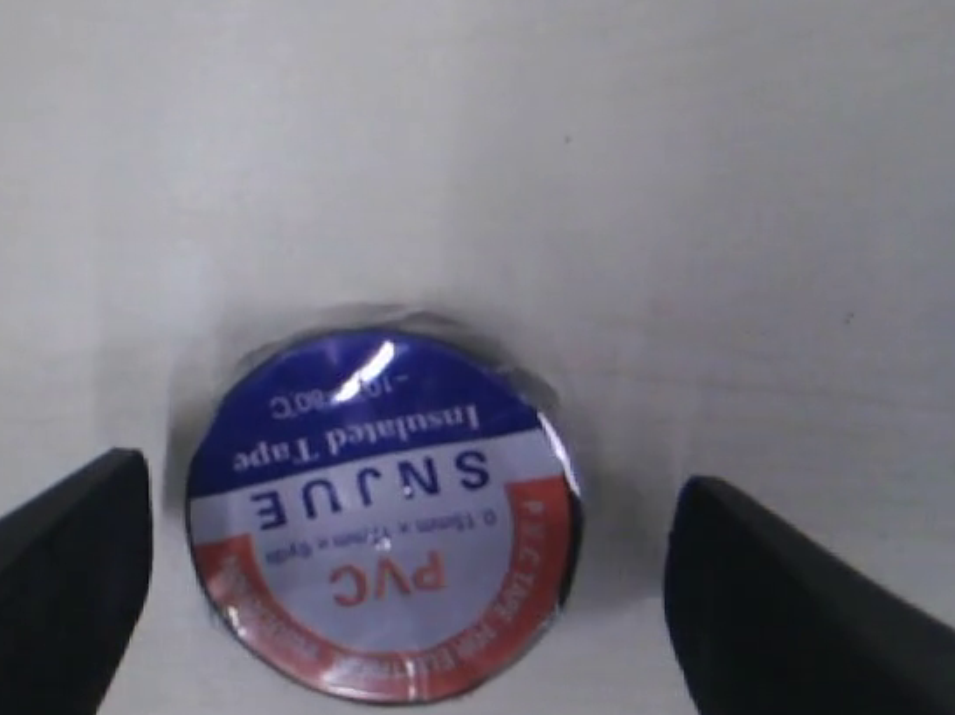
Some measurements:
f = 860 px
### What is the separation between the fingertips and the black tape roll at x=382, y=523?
1.1 centimeters

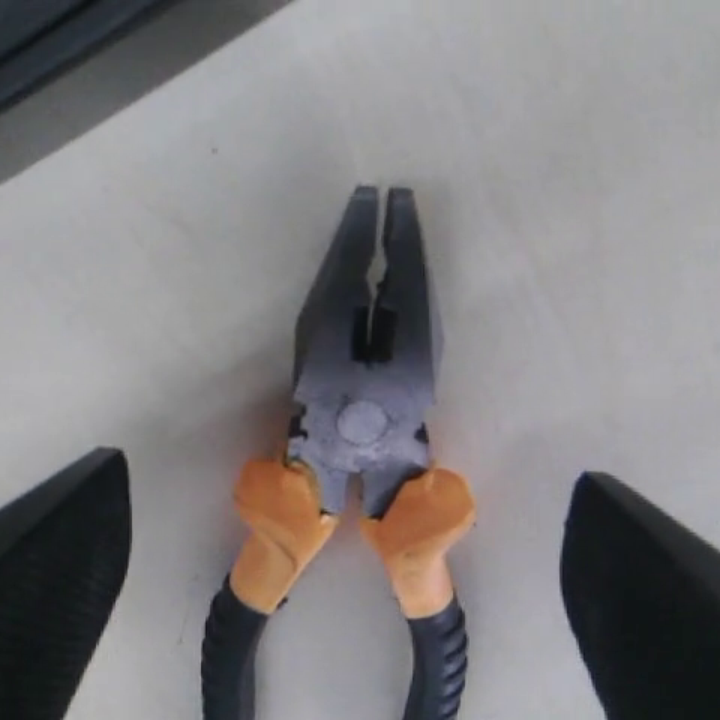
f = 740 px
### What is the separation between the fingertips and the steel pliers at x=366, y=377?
2.7 centimeters

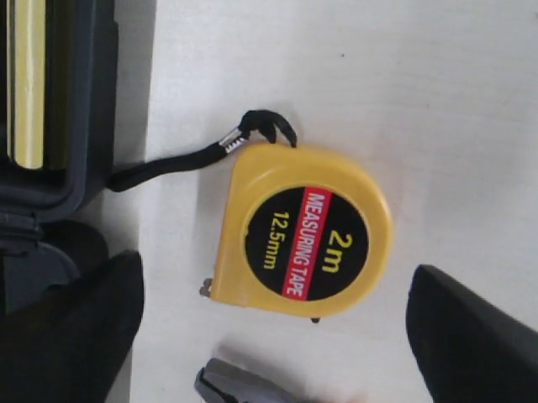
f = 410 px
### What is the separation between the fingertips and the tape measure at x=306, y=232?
2.6 centimeters

